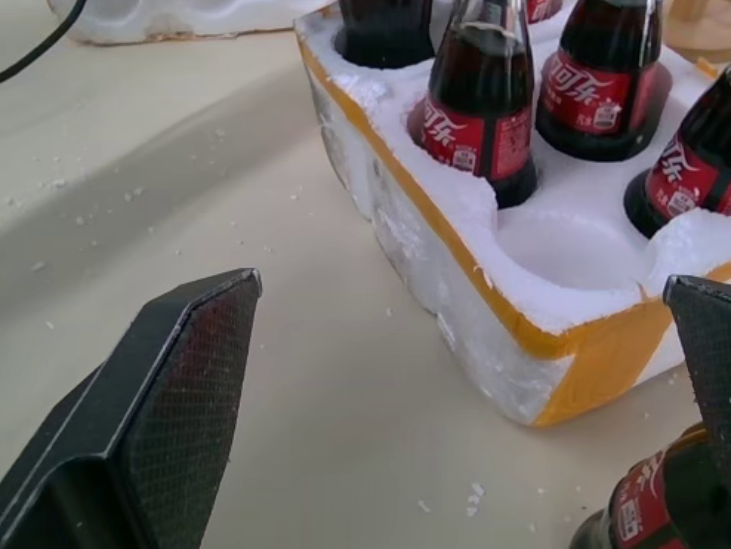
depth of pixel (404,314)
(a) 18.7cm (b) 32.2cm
b

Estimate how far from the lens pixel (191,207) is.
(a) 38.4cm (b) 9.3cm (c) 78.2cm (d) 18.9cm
a

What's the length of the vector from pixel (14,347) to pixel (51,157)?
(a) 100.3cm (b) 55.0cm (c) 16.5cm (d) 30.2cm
c

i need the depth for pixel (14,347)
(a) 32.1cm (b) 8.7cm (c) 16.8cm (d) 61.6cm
a

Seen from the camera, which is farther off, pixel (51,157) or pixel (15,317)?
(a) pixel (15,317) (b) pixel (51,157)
b

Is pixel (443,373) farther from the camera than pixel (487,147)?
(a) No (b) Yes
b

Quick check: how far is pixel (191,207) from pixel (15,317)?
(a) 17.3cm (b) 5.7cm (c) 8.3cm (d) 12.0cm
d

